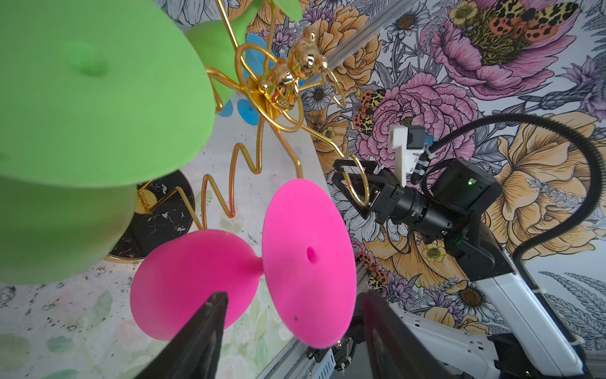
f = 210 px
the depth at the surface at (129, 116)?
6.4 centimeters

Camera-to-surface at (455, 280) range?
66.4 centimeters

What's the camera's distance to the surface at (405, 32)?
70.4 centimeters

